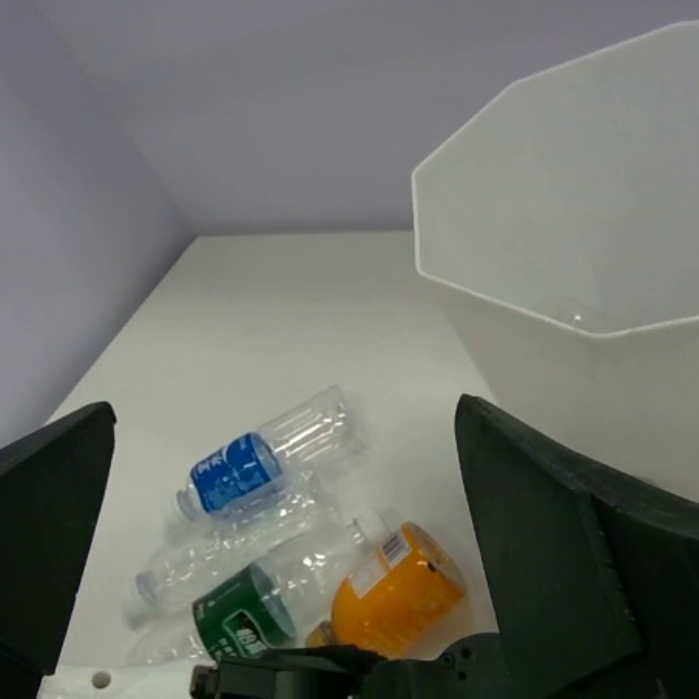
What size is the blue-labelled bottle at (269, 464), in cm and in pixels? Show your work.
Actual size ≈ 20.7 cm
Edge pixels: (169, 519), (354, 418)
Size in pixels = √((354 - 169)² + (519 - 418)²) = 211 px
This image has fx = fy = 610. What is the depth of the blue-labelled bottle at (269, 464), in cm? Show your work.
Distance from the camera = focal length × actual size / size in pixels = 610 × 20.7 / 211 = 59.8 cm
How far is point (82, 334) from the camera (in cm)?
92.5
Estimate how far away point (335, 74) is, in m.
0.687
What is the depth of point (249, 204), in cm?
93.9
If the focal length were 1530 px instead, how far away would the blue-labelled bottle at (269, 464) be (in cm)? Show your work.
Distance from the camera = focal length × actual size / size in pixels = 1530 × 20.7 / 211 = 150.1 cm
